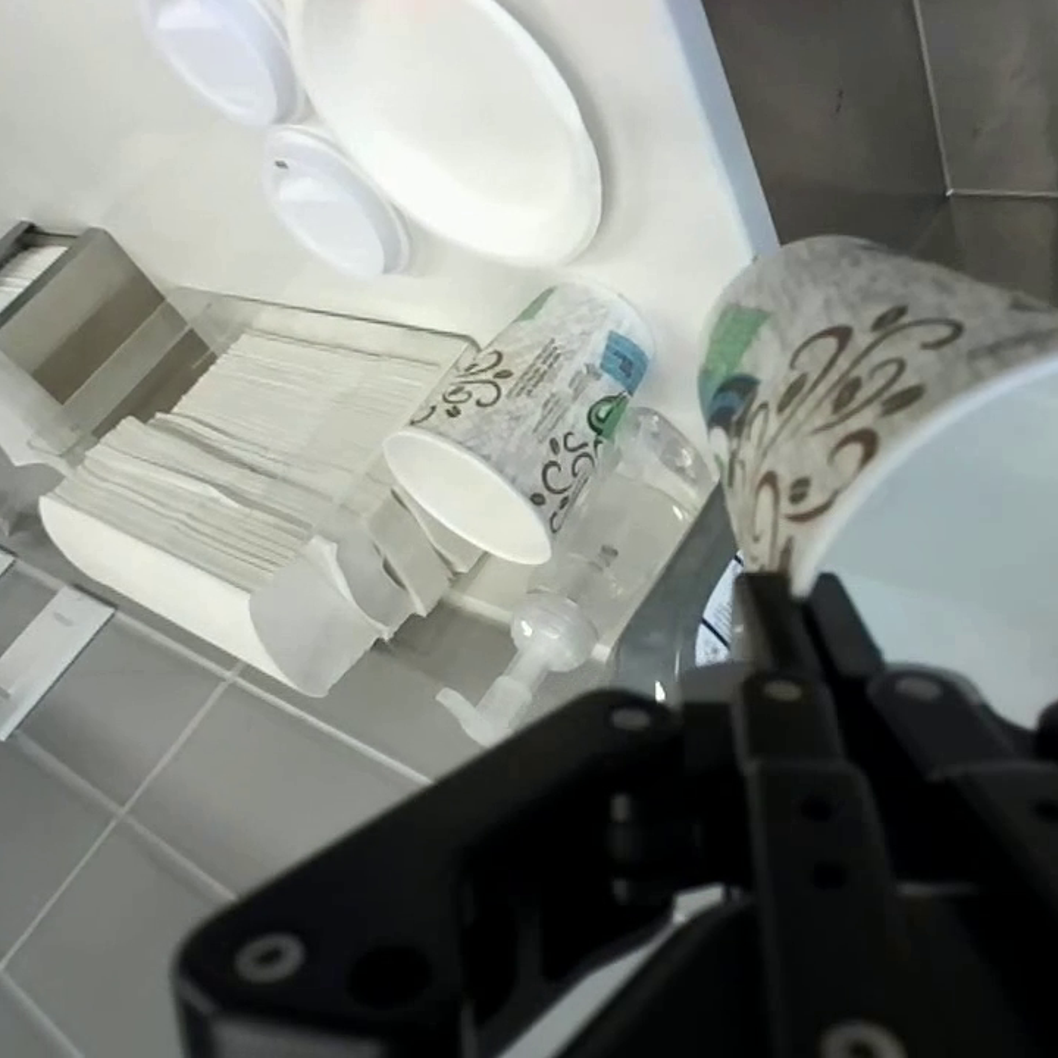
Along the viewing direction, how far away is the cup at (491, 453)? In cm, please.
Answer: 43.7 centimetres
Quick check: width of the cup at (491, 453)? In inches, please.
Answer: 2.8 inches
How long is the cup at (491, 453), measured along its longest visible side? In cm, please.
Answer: 12.4 centimetres
